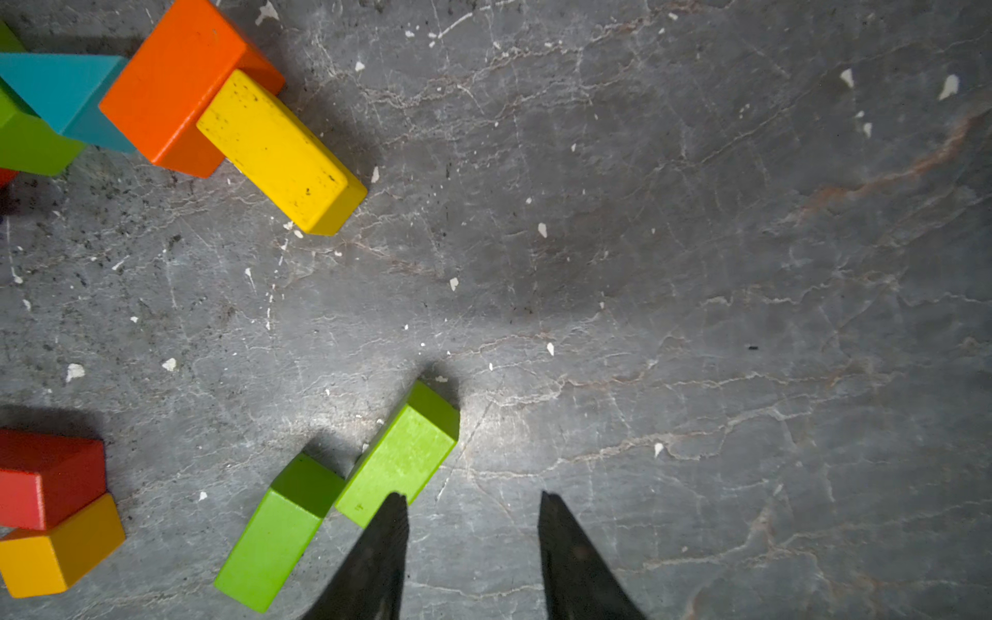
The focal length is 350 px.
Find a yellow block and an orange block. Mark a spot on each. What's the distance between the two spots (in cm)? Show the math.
Yellow block: at (249, 125), depth ≈ 13.9 cm
Orange block: at (160, 95), depth ≈ 13.6 cm
Offset across the image ≈ 3.5 cm
Depth offset = 13.9 − 13.6 = 0.3 cm
Distance = √(offset across the image² + depth offset²) = √(3.5² + 0.3²) = 3.5 cm
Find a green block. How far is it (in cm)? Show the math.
Pixel: (415, 442)
Edge pixels: (374, 442), (428, 481)
Size in pixels = √((428 − 374)² + (481 − 442)²) = 67 px
Actual size ≈ 3.0 cm
Depth = focal length × actual size ÷ size in pixels = 350 × 3.0 ÷ 67 = 15.7 cm
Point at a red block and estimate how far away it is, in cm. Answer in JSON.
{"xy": [70, 481], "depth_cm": 17.6}
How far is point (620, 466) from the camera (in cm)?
19.1
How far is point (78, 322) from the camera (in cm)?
18.0
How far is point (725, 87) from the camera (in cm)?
16.2
